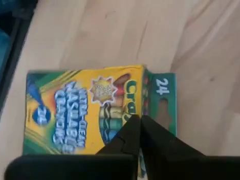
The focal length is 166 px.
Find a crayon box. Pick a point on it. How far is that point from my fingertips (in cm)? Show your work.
Where the fingertips would meet: pixel (142, 122), depth ≈ 10.9 cm
Crayon box: pixel (87, 109), depth ≈ 11.8 cm
Forward = object depth − fingertip depth = 11.8 − 10.9 = 0.9 cm
Right of the fingertips ≈ -3.8 cm
Down from the fingertips ≈ -0.7 cm
Total distance = √(forward² + right² + down²) = √(0.9² + (-3.8)² + (-0.7)²) = 4.0 cm
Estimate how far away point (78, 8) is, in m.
0.153
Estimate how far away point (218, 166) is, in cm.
3.4
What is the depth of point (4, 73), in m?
0.167
